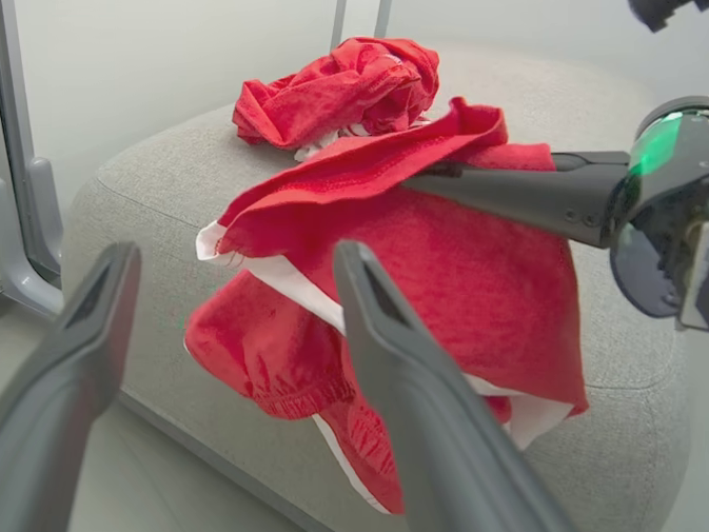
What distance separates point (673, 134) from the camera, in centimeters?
16.9
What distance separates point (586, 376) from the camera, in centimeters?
34.7
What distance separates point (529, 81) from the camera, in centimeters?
83.3
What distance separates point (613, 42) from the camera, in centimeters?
116.6
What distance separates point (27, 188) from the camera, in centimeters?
66.5
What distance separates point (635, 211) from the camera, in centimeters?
15.9
